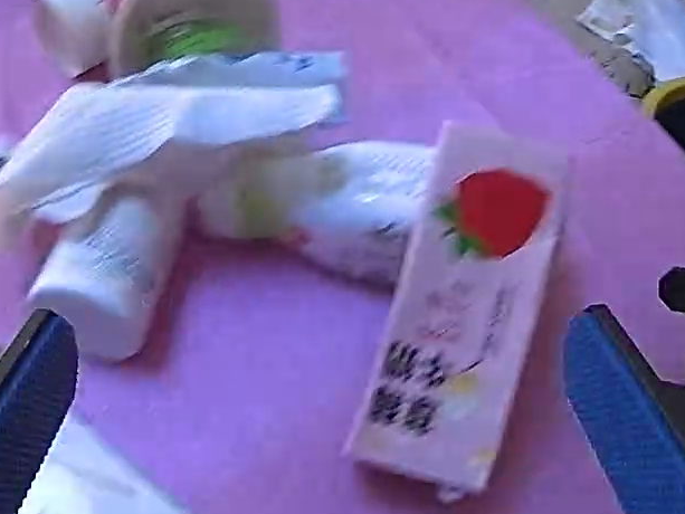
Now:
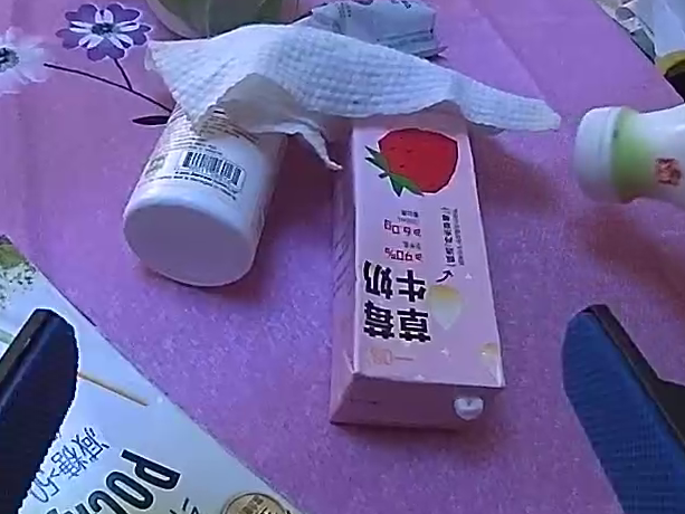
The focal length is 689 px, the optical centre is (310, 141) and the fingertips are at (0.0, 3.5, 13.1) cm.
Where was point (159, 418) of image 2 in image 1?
[145, 508]
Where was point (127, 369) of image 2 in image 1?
[117, 463]
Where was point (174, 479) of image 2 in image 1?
out of view
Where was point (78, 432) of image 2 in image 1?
out of view
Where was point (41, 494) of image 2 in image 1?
out of view
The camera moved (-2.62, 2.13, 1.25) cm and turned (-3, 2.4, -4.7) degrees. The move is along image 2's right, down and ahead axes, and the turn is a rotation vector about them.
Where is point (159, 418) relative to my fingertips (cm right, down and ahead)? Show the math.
In image 1: (145, 508)
Lens distortion: too large to triangulate
Estimated depth ~ 18.6 cm
Right of the camera ~ -4.4 cm
Down from the camera ~ 8.1 cm
Offset = (right, down, depth) - fingertips = (-4.4, 8.1, 18.6) - (0.0, 3.5, 13.1) = (-4.4, 4.6, 5.5) cm
Between the fingers? no
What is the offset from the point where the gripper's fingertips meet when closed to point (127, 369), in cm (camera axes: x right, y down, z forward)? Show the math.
In image 1: (117, 463)
Lens distortion: too large to triangulate
Estimated depth ~ 19.5 cm
Right of the camera ~ -5.5 cm
Down from the camera ~ 6.9 cm
Offset = (right, down, depth) - fingertips = (-5.5, 6.9, 19.5) - (0.0, 3.5, 13.1) = (-5.5, 3.4, 6.4) cm
Between the fingers? no
